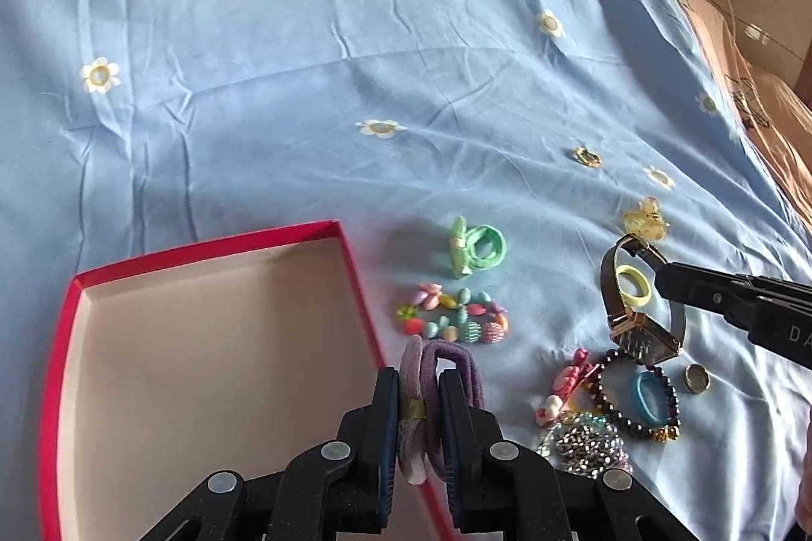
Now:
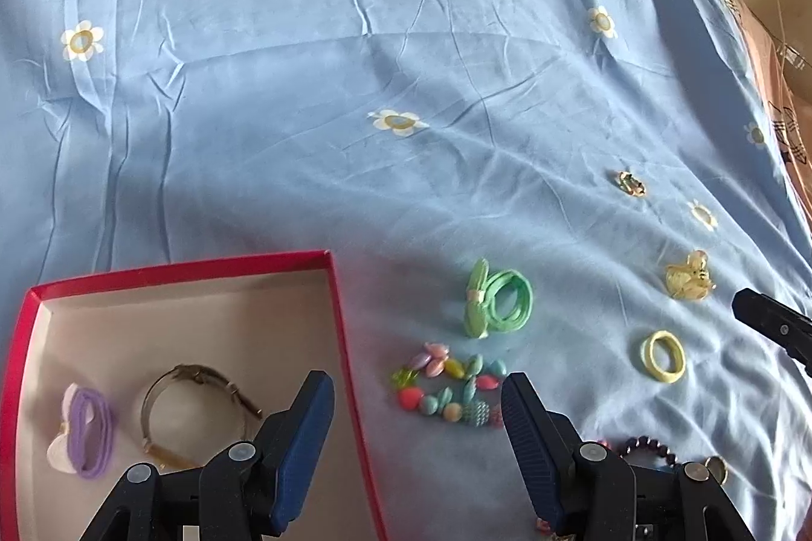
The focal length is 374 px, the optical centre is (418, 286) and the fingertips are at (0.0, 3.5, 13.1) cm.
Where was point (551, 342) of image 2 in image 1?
[526, 279]
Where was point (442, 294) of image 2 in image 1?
[430, 249]
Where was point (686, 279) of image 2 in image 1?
[641, 223]
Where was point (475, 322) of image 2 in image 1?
[459, 261]
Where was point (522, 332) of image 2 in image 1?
[500, 272]
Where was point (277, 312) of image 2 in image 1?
[297, 275]
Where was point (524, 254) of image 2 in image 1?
[493, 213]
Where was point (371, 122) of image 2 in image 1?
[359, 130]
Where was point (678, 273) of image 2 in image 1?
[634, 219]
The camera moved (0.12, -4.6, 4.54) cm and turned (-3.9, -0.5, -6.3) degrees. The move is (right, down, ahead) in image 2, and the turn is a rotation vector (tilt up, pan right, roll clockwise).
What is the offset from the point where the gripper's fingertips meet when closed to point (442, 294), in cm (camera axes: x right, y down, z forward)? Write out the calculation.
Match in image 1: (430, 249)
Lens distortion: small
Without the rotation = (430, 249) rotated by (3.9, 0.5, 6.3) degrees = (439, 225)
Parallax in y = 225 − 294 = -69 px
Pixels from centre = 225 − 286 = -61 px
Depth = (focal length × move down − pixels from centre × move ahead) ÷ parallax = (374 × (-4.6) − (-61) × 4.54) ÷ (-69) = (-1720.4 − (-276.94)) ÷ (-69) = -1443.46 ÷ (-69) = 20.9 cm
Right of the camera = (x − centre x) × depth ÷ focal length = (442 − 418) × 20.9 ÷ 374 = 1.3 cm
Down from the camera = (y − centre y) × depth ÷ focal length = (294 − 286) × 20.9 ÷ 374 = 0.4 cm
Offset = (right, down, depth) − fingertips = (1.3, 0.4, 20.9) − (0.0, 3.5, 13.1) = (1.3, -3.1, 7.8) cm
Between the fingers? no
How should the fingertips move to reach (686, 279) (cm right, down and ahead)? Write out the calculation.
Match in image 1: (641, 223)
Lens distortion: too large to triangulate
Depth ≈ 22.5 cm
Right of the camera ≈ 19.9 cm
Down from the camera ≈ -0.5 cm
Offset = (right, down, depth) − fingertips = (19.9, -0.5, 22.5) − (0.0, 3.5, 13.1) = (19.9, -4.0, 9.4) cm
Between the fingers? no
